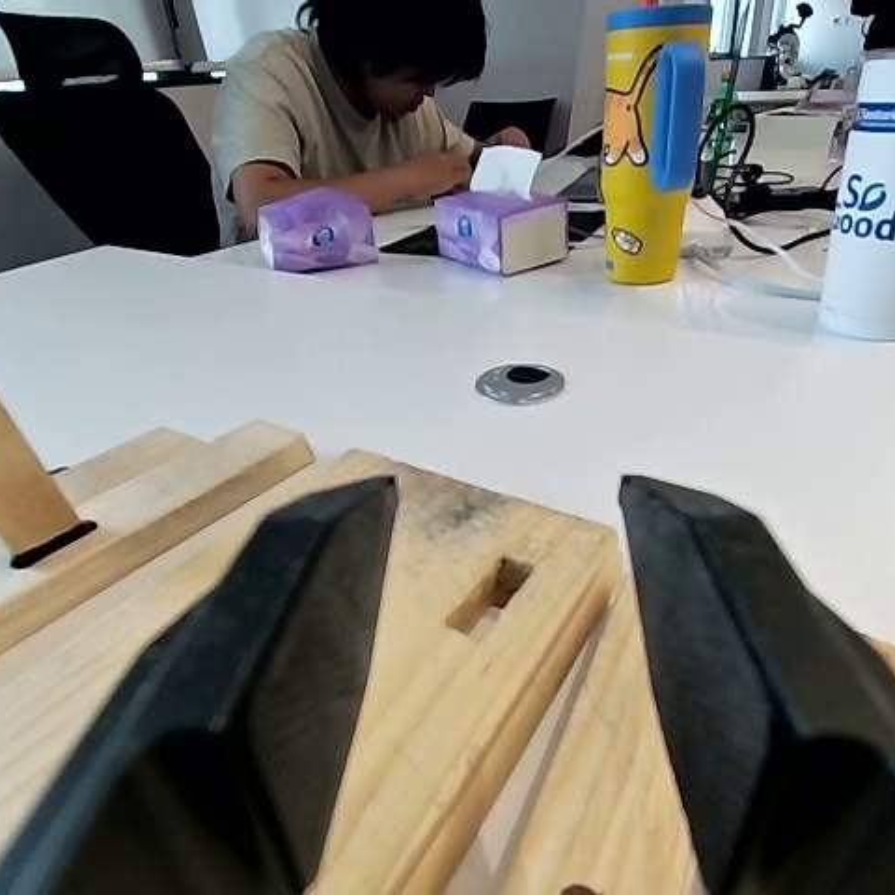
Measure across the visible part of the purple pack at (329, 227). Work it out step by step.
Physical size ~ 12.7 cm
Edges: (259, 238), (372, 221)
Apparent size = sqrt((372 - 259)**2 + (238 - 221)**2) = 114 px
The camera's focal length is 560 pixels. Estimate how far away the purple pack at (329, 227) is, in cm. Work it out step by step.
Depth = focal length * physical size / apparent size = 560 * 12.7 / 114 = 62.4 cm
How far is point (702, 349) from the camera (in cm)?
39.8
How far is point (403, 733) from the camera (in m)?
0.14
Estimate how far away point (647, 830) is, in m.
0.12
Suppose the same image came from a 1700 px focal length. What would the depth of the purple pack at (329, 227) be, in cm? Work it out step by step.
Depth = focal length * physical size / apparent size = 1700 * 12.7 / 114 = 189.4 cm
